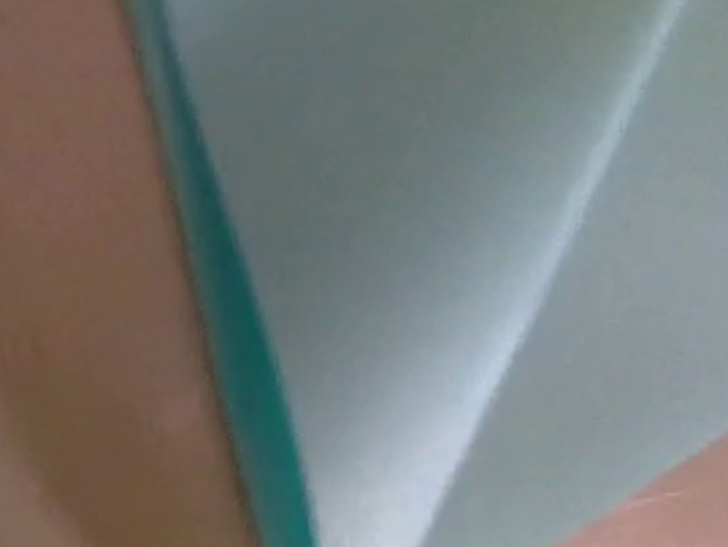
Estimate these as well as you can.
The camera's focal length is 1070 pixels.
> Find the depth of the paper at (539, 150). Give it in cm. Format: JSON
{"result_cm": 9.5}
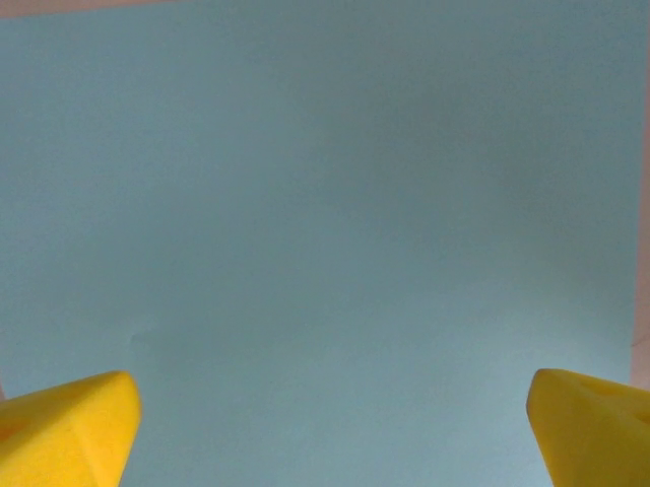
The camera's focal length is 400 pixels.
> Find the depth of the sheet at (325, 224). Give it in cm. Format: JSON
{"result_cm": 11.6}
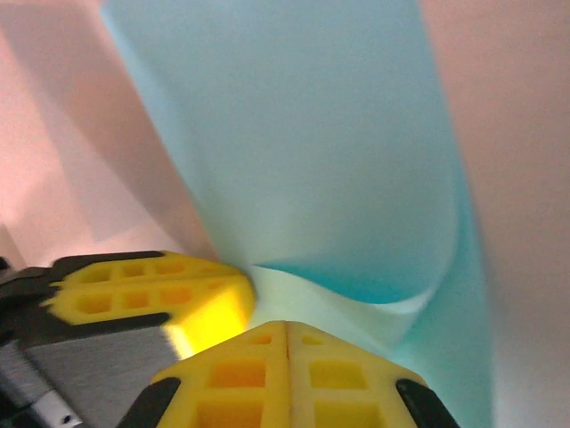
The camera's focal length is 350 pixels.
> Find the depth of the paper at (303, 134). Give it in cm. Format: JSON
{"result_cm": 9.0}
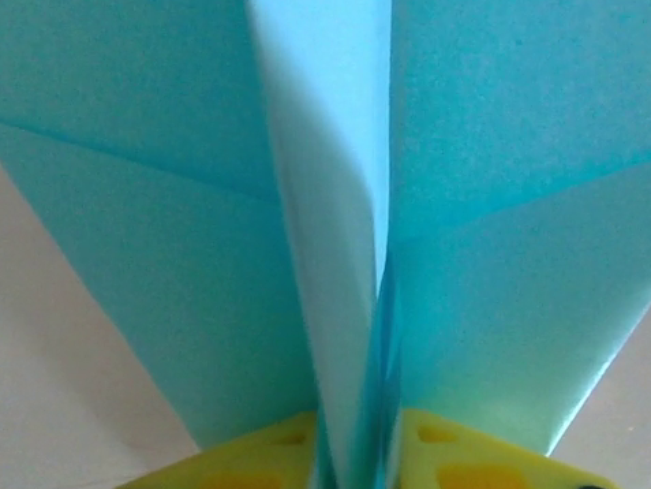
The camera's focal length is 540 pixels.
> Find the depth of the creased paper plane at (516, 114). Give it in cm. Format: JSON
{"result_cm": 8.4}
